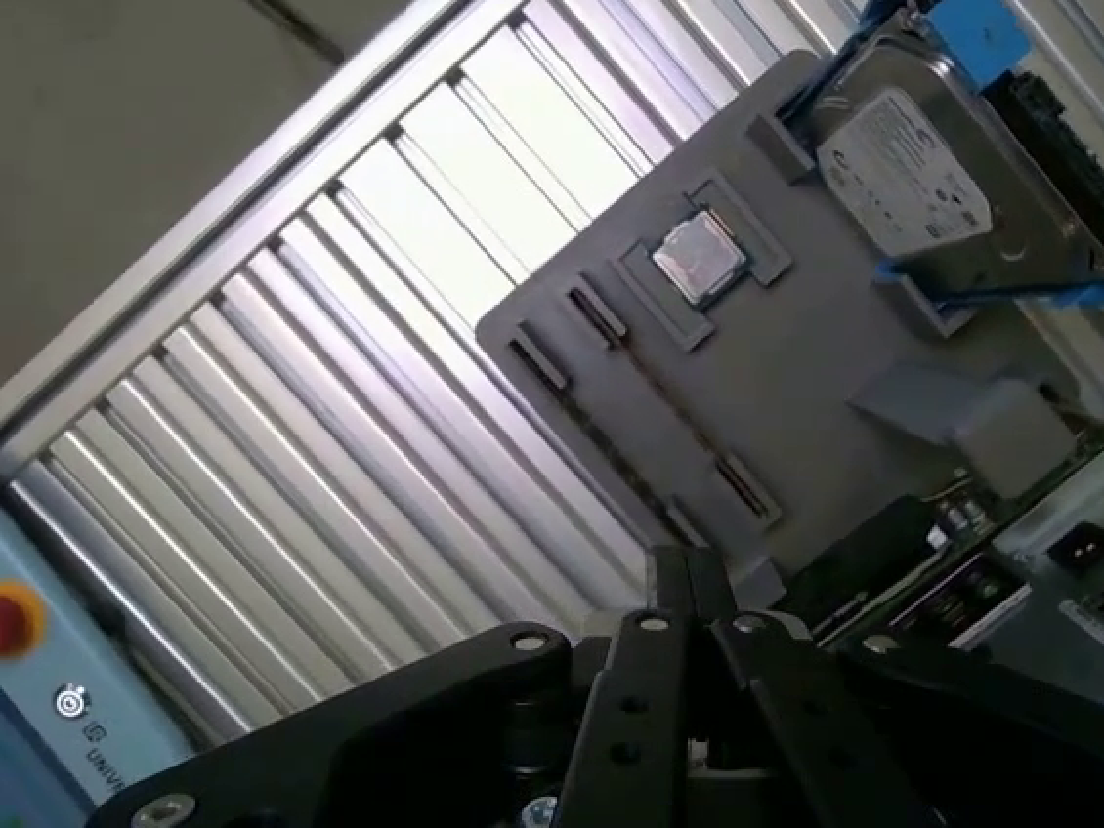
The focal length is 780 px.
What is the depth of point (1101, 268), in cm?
22.2
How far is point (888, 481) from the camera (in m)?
0.368
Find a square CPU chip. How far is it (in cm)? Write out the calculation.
Pixel: (700, 258)
Edge pixels: (675, 227), (726, 288)
Size in pixels = √((726 - 675)² + (288 - 227)²) = 80 px
Real size ≈ 3.6 cm
Depth = focal length × real size / size in pixels = 780 × 3.6 / 80 = 35.1 cm
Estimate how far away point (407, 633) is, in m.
0.387
